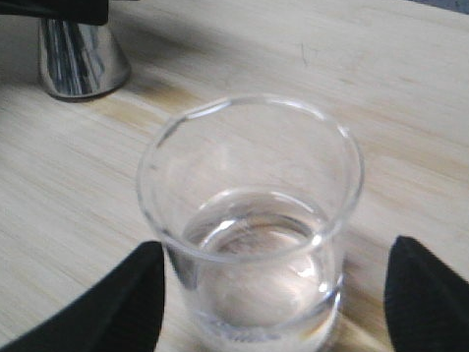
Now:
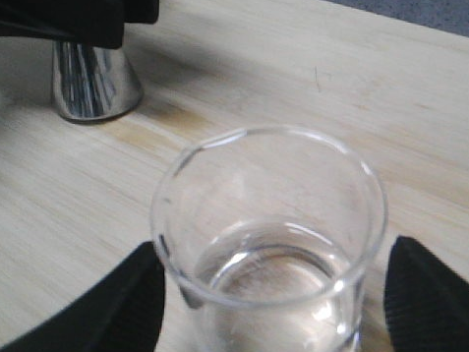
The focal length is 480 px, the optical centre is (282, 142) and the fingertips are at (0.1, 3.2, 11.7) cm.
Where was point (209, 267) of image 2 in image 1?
[197, 234]
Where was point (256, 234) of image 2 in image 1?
[241, 203]
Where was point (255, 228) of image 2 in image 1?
[240, 197]
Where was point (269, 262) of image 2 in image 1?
[258, 229]
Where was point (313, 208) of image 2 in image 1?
[298, 179]
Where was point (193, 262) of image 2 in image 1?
[181, 229]
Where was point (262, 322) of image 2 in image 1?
[248, 281]
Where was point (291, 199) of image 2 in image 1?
[275, 168]
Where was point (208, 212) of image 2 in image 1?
[195, 182]
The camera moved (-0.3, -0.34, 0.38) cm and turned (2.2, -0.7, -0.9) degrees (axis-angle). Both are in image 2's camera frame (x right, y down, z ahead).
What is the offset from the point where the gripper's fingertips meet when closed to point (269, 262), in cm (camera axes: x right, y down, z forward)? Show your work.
Match in image 1: (258, 229)
Lens distortion: small
Without the rotation = (258, 229) rotated by (-2.2, 0.7, 0.9) degrees = (262, 248)
Shift in y = 248 - 262 = -14 px
Pixels from centre = 248 - 142 = 106 px
Depth = (focal length * move down - pixels from centre * move ahead) / shift = (480 * (-0.34) - 106 * 0.38) / (-14) = (-163.2 - 40.28) / (-14) = -203.48 / (-14) = 14.5 cm
Right of the camera = (x - centre x) * depth / focal length = (269 - 282) * 14.5 / 480 = -0.4 cm
Down from the camera = (y - centre y) * depth / focal length = (262 - 142) * 14.5 / 480 = 3.6 cm
Offset = (right, down, depth) - fingertips = (-0.4, 3.6, 14.5) - (0.1, 3.2, 11.7) = (-0.5, 0.4, 2.8) cm
Between the fingers? no
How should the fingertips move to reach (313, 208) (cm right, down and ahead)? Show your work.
Match in image 1: (298, 179)
Lens distortion: small, but the parallax is too slight for a reliable depth
Estimated depth ≈ 17.1 cm
Right of the camera = (x - centre x) * depth / focal length = (313 - 282) * 17.1 / 480 = 1.1 cm
Down from the camera = (y - centre y) * depth / focal length = (208 - 142) * 17.1 / 480 = 2.4 cm
Offset = (right, down, depth) - fingertips = (1.1, 2.4, 17.1) - (0.1, 3.2, 11.7) = (1.0, -0.8, 5.4) cm
Between the fingers? no
